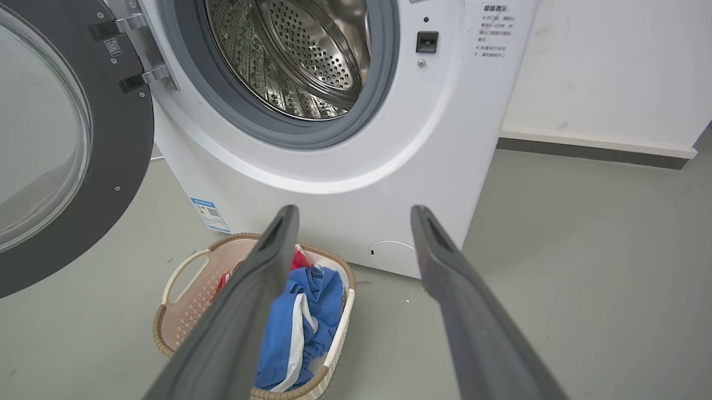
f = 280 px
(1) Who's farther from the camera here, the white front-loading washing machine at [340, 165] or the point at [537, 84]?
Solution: The point at [537, 84]
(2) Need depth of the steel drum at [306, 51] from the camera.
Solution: 0.729 metres
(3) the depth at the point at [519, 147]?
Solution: 0.945 metres
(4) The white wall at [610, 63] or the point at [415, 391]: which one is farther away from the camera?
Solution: The white wall at [610, 63]
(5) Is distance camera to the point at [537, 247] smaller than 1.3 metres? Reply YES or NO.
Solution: YES
